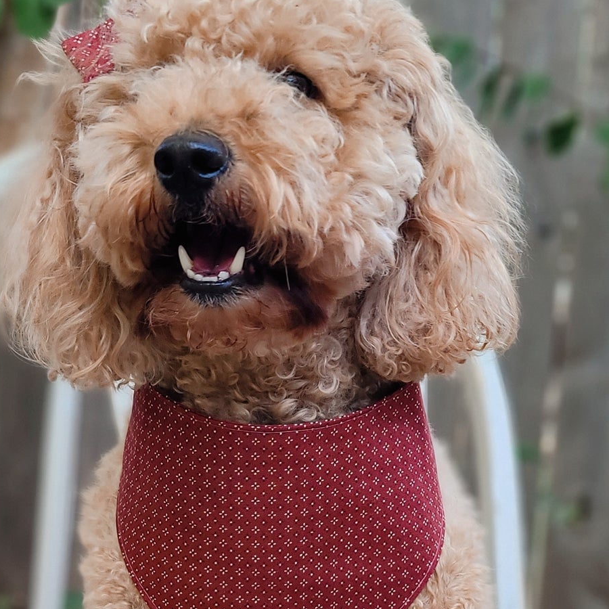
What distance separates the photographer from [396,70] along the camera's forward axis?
48 cm

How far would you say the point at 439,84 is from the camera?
1.65 ft

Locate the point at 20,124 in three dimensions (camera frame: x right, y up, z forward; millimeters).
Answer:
(-333, 211, 1088)

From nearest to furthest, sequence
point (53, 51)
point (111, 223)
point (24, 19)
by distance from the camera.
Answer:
point (111, 223)
point (53, 51)
point (24, 19)

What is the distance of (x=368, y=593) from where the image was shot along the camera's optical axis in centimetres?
48

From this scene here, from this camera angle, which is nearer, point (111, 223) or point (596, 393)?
point (111, 223)

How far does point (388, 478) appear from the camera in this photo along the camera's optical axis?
1.61 ft

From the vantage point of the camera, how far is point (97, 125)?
0.48 meters

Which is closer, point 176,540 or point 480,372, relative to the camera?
point 176,540

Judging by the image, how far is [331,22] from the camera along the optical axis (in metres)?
0.47

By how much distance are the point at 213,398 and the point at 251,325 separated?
0.09 meters

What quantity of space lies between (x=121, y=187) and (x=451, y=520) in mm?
270

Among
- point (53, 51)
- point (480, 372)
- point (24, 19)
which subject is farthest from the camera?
point (24, 19)

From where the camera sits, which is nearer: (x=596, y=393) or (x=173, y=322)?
(x=173, y=322)

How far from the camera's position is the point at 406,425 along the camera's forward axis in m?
0.51

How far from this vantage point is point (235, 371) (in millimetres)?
521

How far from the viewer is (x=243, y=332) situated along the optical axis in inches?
17.9

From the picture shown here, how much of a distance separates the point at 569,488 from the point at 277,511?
0.79 m

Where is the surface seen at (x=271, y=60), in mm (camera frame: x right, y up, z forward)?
(-17, 122, 472)

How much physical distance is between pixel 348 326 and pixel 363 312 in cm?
1

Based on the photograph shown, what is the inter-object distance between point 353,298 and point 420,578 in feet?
0.51

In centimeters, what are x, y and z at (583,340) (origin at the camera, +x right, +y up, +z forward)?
(33, -4, 111)

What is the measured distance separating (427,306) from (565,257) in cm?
66
